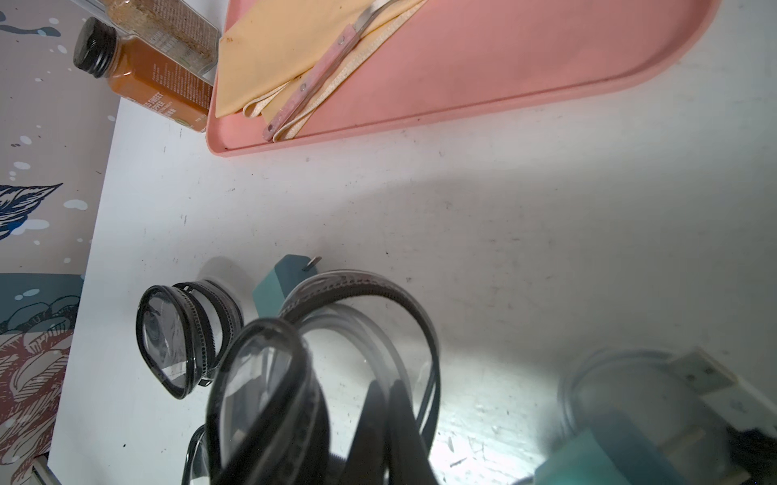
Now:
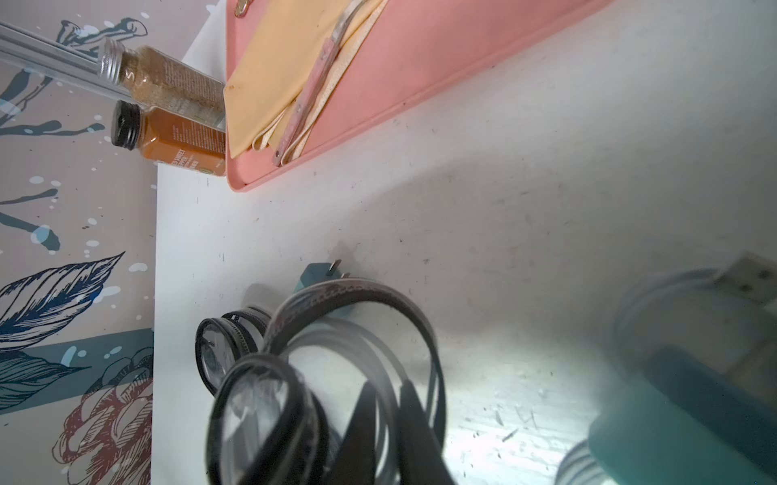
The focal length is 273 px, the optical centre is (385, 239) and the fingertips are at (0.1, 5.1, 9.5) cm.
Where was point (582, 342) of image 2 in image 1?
[541, 390]
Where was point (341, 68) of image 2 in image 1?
[358, 61]
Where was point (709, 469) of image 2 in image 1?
out of view
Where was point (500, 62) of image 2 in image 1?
[519, 109]
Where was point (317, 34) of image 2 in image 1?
[338, 16]
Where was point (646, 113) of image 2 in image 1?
[639, 197]
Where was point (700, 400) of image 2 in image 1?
[638, 470]
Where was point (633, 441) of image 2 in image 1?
out of view
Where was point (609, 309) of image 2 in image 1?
[571, 366]
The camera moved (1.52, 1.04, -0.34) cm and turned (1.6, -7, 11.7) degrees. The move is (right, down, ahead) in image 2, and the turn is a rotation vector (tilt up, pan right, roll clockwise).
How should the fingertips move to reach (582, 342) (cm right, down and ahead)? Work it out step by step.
In image 1: (541, 390)
Lens distortion: small
Corrected for the turn = (541, 390) rotated by (-1.6, 7, -11.7) degrees = (624, 372)
Parallax in x = 624 − 582 = 42 px
Pixels from centre = 624 − 385 = 239 px
Depth = (focal length × move right − pixels from centre × move ahead) / parallax = (273 × 1.52 − 239 × (-0.34)) / 42 = (414.96 − (-81.26)) / 42 = 496.22 / 42 = 11.8 cm
Right of the camera ≈ 8.5 cm
Down from the camera ≈ 4.2 cm
From the fingertips = (right, down, depth) − fingertips = (8.5, 4.2, 11.8) − (0.1, 5.1, 9.5) = (8.4, -0.9, 2.3) cm
Between the fingers? no
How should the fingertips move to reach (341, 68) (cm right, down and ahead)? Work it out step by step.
In image 1: (358, 61)
Lens distortion: small, but non-square pixels can throw off triangulation
Depth by eye ≈ 22.1 cm
Right of the camera ≈ -3.6 cm
Down from the camera ≈ -12.9 cm
From the fingertips = (right, down, depth) − fingertips = (-3.6, -12.9, 22.1) − (0.1, 5.1, 9.5) = (-3.7, -18.0, 12.6) cm
Between the fingers? no
